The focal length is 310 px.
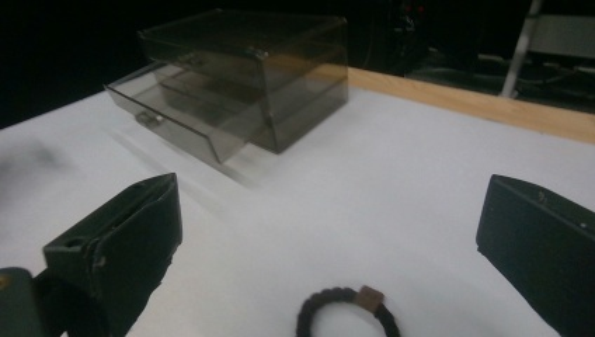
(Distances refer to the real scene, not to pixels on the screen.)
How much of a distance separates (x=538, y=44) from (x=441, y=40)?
0.536 meters

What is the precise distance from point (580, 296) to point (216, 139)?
24.0 cm

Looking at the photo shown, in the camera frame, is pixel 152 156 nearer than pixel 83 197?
No

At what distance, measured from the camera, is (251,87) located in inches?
11.41

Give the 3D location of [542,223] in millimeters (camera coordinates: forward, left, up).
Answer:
(71, -58, -13)

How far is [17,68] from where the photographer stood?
504 millimetres

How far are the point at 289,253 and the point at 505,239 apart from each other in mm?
165

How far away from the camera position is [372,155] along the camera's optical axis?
0.306 metres

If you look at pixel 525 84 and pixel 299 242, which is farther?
pixel 525 84

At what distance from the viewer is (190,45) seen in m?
0.329

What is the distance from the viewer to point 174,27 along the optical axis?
392 millimetres

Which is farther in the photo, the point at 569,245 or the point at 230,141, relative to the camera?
the point at 230,141

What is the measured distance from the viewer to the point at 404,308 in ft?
0.611

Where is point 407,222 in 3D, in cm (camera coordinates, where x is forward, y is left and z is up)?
(23.5, -8.5, -4.2)

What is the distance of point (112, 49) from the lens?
0.599 m

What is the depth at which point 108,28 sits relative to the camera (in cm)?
58.6

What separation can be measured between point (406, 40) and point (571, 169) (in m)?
1.573
